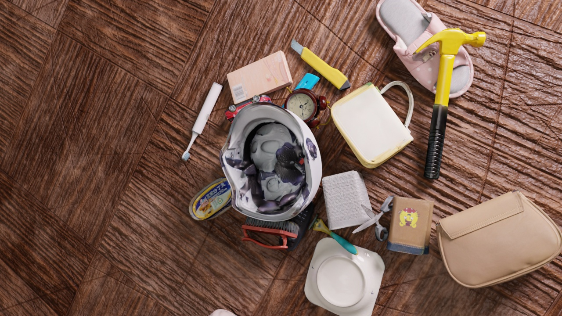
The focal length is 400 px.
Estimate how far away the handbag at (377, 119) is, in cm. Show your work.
Opposite edges: (343, 137), (411, 92)
Real span parallel to the image plane ~ 18.0 cm
Span in pixels = sqrt((411 - 343)**2 + (137 - 92)**2) = 82 px
Distance from the camera = focal length * real span / span in pixels = 400 * 18.0 / 82 = 87.8 cm
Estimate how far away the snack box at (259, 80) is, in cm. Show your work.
Opposite edges: (230, 89), (289, 67)
Real span parallel to the image plane ~ 15.5 cm
Span in pixels = sqrt((289 - 230)**2 + (89 - 67)**2) = 63 px
Distance from the camera = focal length * real span / span in pixels = 400 * 15.5 / 63 = 98.4 cm
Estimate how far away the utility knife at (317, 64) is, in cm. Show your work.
Opposite edges: (291, 40), (349, 88)
Real span parallel to the image plane ~ 17.6 cm
Span in pixels = sqrt((349 - 291)**2 + (88 - 40)**2) = 75 px
Distance from the camera = focal length * real span / span in pixels = 400 * 17.6 / 75 = 93.9 cm
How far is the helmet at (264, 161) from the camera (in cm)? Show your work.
Opposite edges: (270, 103), (270, 221)
Real span parallel to the image plane ~ 26.5 cm
Span in pixels = 221 - 103 = 118 px
Distance from the camera = focal length * real span / span in pixels = 400 * 26.5 / 118 = 89.8 cm
